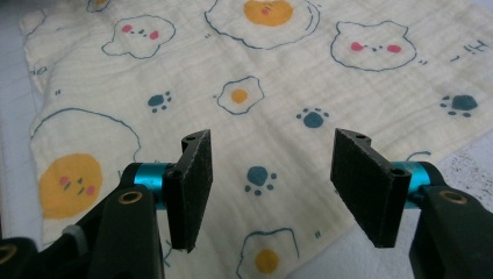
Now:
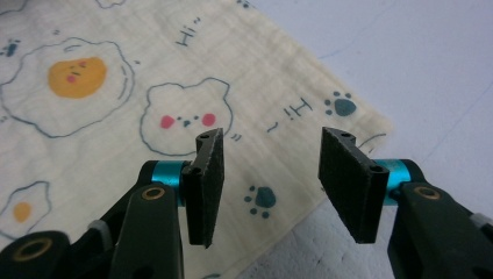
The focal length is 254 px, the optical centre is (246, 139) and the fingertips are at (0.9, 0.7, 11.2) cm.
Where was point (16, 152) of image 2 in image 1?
[223, 57]
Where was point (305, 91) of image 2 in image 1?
[482, 35]
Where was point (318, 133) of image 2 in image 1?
out of view
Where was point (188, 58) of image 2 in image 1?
[364, 7]
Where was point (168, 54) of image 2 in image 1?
[344, 2]
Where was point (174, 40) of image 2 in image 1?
out of view
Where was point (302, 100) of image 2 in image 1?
[479, 42]
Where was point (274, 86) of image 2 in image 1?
[450, 31]
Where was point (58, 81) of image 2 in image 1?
[254, 12]
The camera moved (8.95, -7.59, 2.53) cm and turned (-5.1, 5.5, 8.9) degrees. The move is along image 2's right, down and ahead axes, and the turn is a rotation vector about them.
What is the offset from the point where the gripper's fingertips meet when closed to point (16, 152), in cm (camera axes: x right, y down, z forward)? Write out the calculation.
Same point in image 1: (223, 57)
Lens distortion: small
Without the rotation = (223, 57) rotated by (5.1, -5.5, -8.9) degrees = (182, 37)
Disparity in x = 182 − 16 = 166 px
Pixels from centre = 182 − 246 = -64 px
Depth = (focal length × move right − pixels from centre × move ahead) ÷ disparity = (254 × 8.95 − (-64) × 2.53) ÷ 166 = (2273.3 − (-161.92)) ÷ 166 = 2435.22 ÷ 166 = 14.7 cm
Right of the camera = (x − centre x) × depth ÷ focal length = (16 − 246) × 14.7 ÷ 254 = -13.3 cm
Down from the camera = (y − centre y) × depth ÷ focal length = (152 − 139) × 14.7 ÷ 254 = 0.8 cm
Offset = (right, down, depth) − fingertips = (-13.3, 0.8, 14.7) − (0.9, 0.7, 11.2) = (-14.2, 0.1, 3.5) cm
Between the fingers? no
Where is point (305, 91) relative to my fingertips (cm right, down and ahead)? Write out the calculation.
Same point in image 1: (482, 35)
Lens distortion: small
Without the rotation = (482, 35) rotated by (5.1, -5.5, -8.9) degrees = (430, -16)
Disparity in x = 430 − 305 = 125 px
Pixels from centre = 430 − 246 = 184 px
Depth = (focal length × move right − pixels from centre × move ahead) ÷ disparity = (254 × 8.95 − 184 × 2.53) ÷ 125 = (2273.3 − 465.52) ÷ 125 = 1807.78 ÷ 125 = 14.5 cm
Right of the camera = (x − centre x) × depth ÷ focal length = (305 − 246) × 14.5 ÷ 254 = 3.4 cm
Down from the camera = (y − centre y) × depth ÷ focal length = (91 − 139) × 14.5 ÷ 254 = -2.7 cm
Offset = (right, down, depth) − fingertips = (3.4, -2.7, 14.5) − (0.9, 0.7, 11.2) = (2.5, -3.4, 3.3) cm
Between the fingers? no
